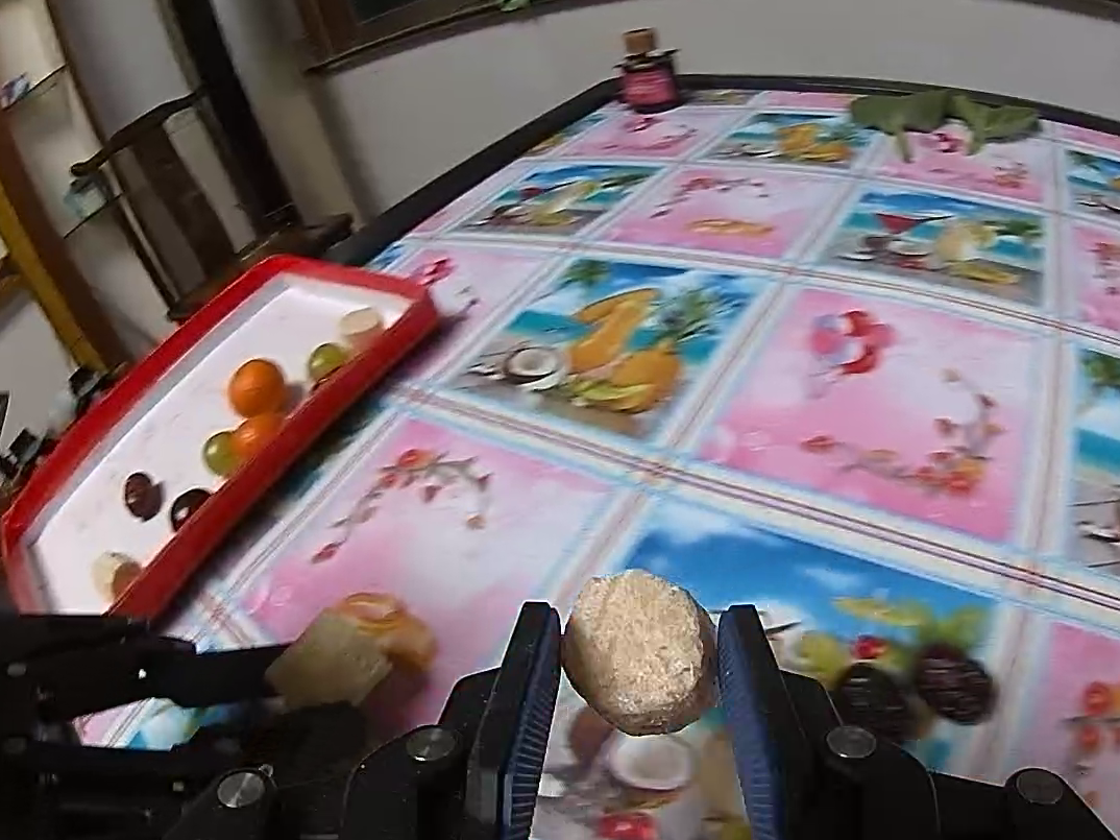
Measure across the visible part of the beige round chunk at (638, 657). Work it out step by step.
Physical size ≈ 3.3 cm
Endpoints: (638, 570), (638, 734)
Size in pixels = 734 - 570 = 164 px
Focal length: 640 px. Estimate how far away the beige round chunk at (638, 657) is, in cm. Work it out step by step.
Depth = focal length × physical size / size in pixels = 640 × 3.3 / 164 = 12.9 cm
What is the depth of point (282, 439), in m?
0.280
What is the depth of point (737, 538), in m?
0.222
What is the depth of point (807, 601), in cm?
19.9
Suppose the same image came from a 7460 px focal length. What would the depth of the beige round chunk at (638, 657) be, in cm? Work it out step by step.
Depth = focal length × physical size / size in pixels = 7460 × 3.3 / 164 = 150.1 cm
